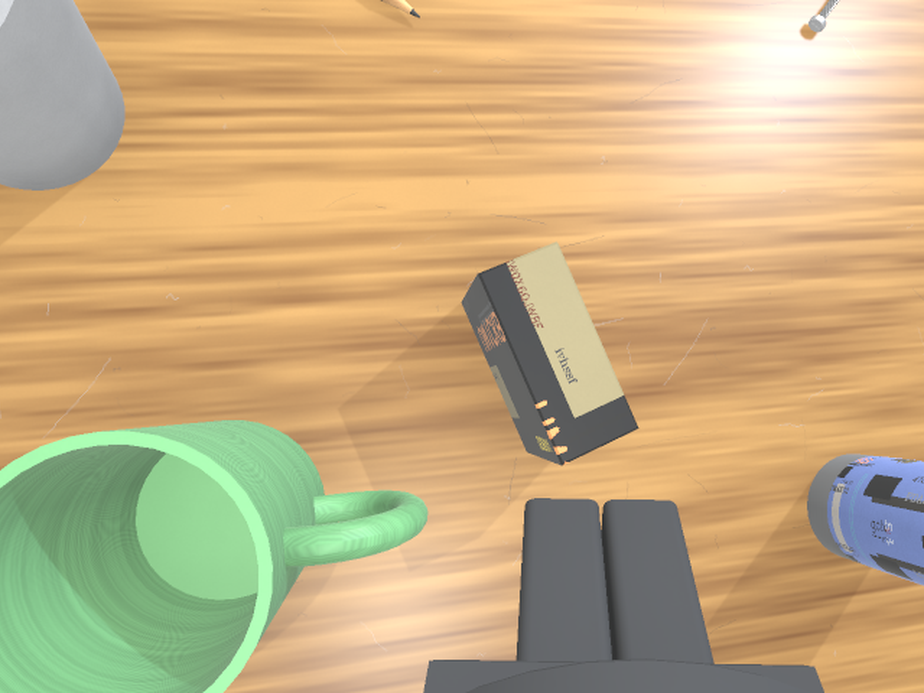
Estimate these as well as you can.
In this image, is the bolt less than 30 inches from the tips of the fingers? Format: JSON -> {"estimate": true}
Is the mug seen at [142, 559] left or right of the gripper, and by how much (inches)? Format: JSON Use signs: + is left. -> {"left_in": 6.0}
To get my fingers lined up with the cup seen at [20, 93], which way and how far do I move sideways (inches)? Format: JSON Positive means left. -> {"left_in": 6.1}
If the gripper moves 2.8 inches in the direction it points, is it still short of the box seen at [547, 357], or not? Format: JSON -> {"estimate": true}
